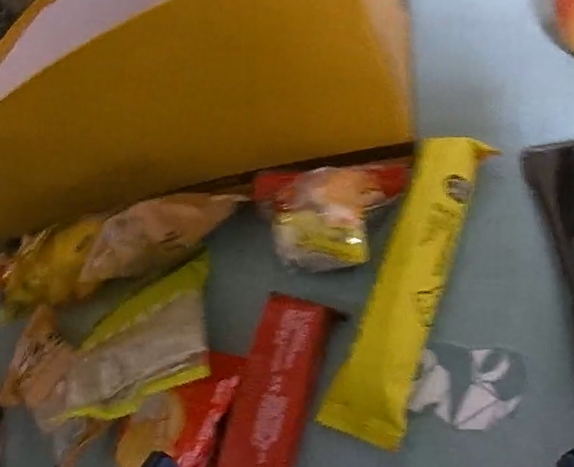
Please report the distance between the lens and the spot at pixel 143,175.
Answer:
23.8 centimetres
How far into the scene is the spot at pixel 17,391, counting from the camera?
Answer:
21.6 centimetres
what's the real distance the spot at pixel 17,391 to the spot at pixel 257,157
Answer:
18.3 centimetres
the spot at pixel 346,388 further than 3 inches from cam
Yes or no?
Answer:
yes
